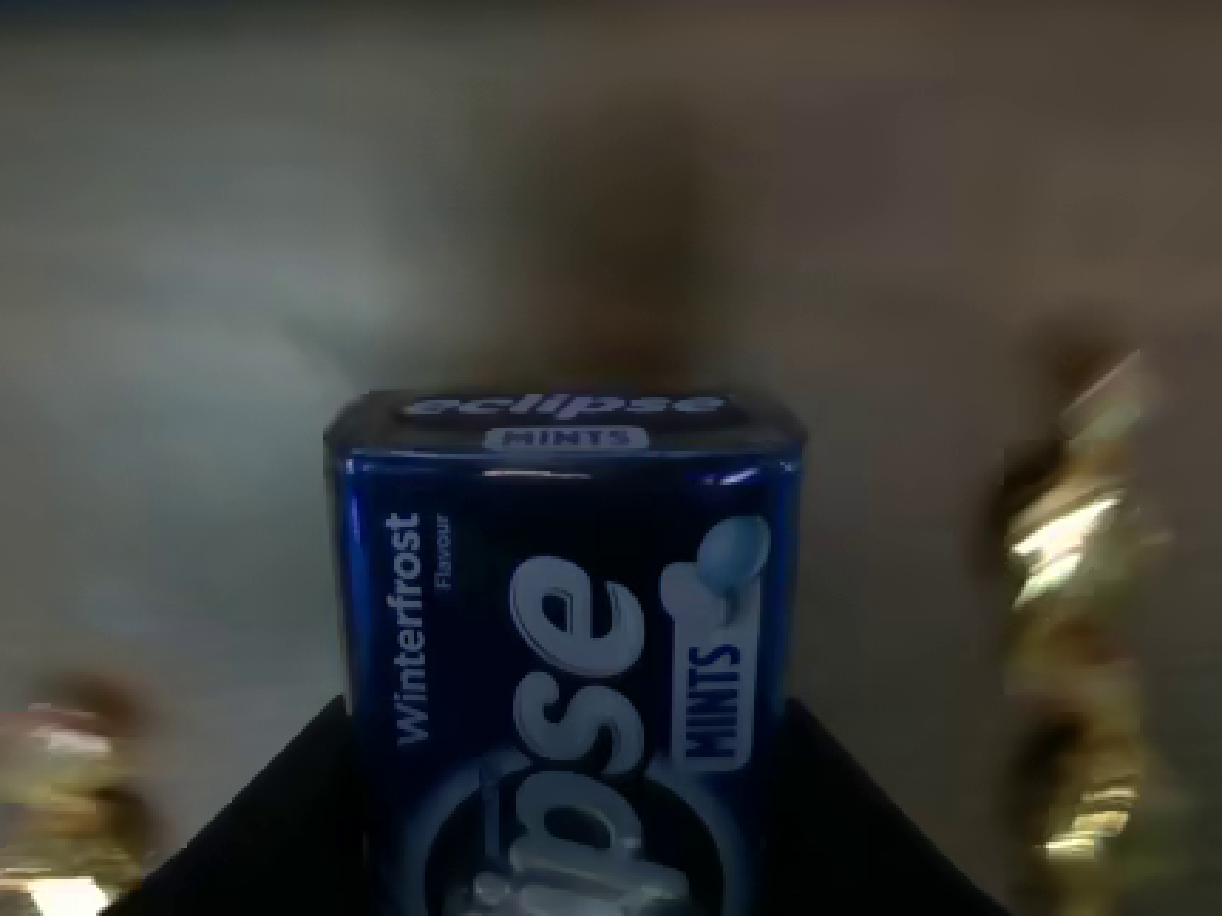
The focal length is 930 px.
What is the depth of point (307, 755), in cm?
7.6
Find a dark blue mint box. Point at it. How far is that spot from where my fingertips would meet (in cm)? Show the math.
Where the fingertips would meet: at (592, 700), depth ≈ 9.9 cm
Dark blue mint box: at (568, 520), depth ≈ 7.1 cm
Forward = object depth − fingertip depth = 7.1 − 9.9 = -2.8 cm
Right of the fingertips ≈ -0.2 cm
Down from the fingertips ≈ -2.2 cm
Straight-line distance = √(forward² + right² + down²) = √((-2.8)² + (-0.2)² + (-2.2)²) = 3.6 cm
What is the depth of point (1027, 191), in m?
0.159
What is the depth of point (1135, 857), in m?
0.173
